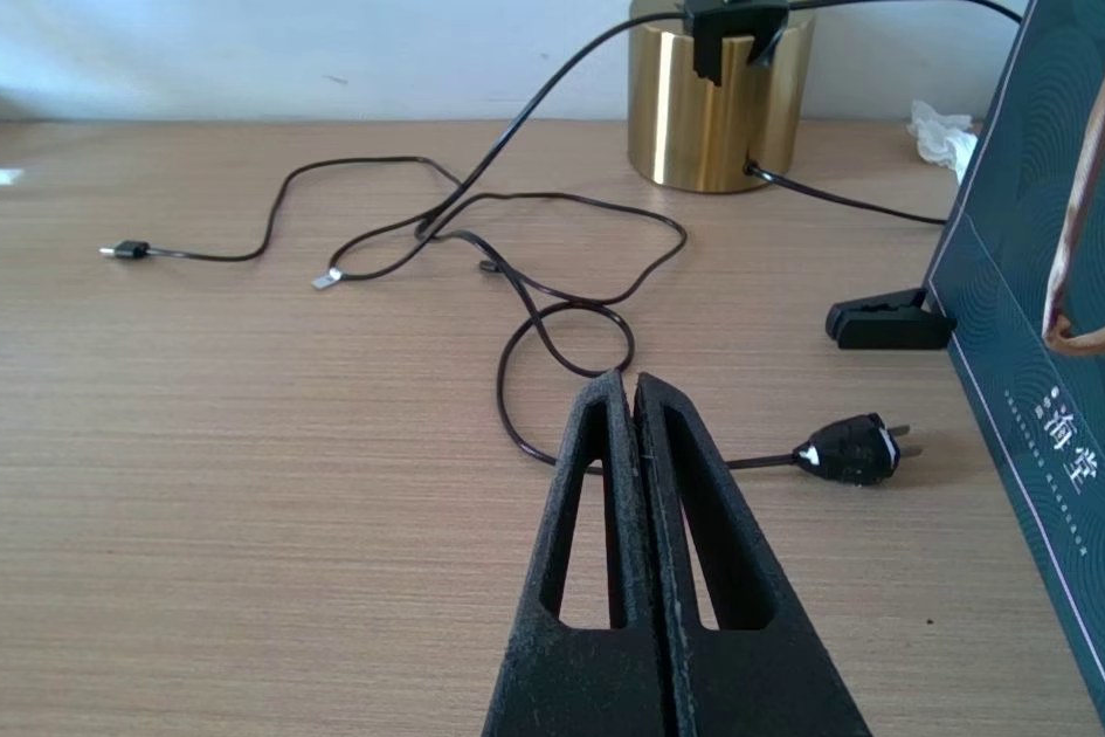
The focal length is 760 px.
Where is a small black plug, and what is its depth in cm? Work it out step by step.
Position in the image: (851, 452)
Endpoints: (811, 437), (901, 458)
Span in the image = sqrt((901 - 811)^2 + (458 - 437)^2) = 92 px
Real span: about 4.1 cm
Depth = focal length * real span / span in the image = 760 * 4.1 / 92 = 33.9 cm
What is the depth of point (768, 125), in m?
0.487
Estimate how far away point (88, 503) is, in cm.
34.8
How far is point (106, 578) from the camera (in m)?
0.321
